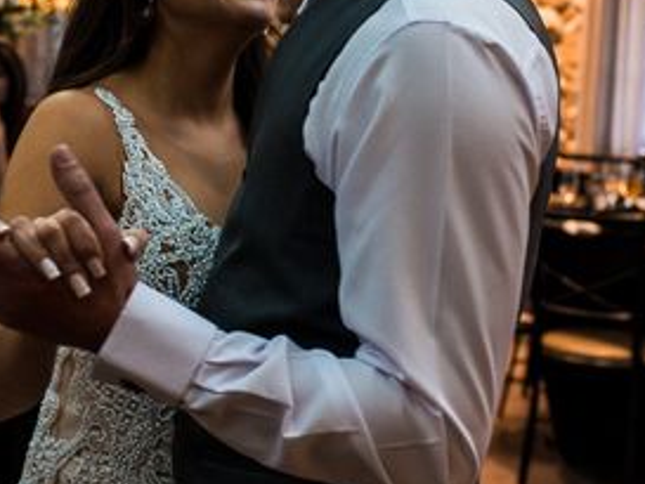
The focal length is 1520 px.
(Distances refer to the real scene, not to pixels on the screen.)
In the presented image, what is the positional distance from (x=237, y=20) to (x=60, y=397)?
1.53 ft

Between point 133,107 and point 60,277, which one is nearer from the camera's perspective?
point 60,277

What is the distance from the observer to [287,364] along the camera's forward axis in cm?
113

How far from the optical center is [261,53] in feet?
6.32

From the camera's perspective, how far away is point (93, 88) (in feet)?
5.71

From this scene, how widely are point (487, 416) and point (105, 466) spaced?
0.62m

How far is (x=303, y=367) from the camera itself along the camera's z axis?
1121 mm

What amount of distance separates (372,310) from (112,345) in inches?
7.8

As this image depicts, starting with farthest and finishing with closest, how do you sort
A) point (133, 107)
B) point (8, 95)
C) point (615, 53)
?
point (615, 53)
point (8, 95)
point (133, 107)

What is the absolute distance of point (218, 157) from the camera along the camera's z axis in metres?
1.80

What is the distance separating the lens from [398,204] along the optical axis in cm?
108

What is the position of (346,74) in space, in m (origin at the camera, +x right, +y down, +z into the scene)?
(0.02, -0.13, 1.14)

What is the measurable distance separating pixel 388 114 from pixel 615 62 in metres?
7.68

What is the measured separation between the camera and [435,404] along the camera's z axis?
1.10 metres

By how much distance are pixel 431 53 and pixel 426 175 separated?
0.09m

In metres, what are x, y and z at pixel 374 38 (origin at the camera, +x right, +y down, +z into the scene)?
(0.04, -0.15, 1.12)

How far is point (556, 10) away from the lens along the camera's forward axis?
8794 millimetres

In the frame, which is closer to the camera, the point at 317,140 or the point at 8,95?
the point at 317,140

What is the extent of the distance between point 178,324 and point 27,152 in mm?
549

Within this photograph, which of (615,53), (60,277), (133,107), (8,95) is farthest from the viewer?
(615,53)

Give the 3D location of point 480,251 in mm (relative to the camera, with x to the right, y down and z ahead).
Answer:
(115, 7, 1109)

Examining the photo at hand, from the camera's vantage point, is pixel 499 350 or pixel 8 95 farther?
pixel 8 95

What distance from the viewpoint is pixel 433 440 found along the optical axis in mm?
1117
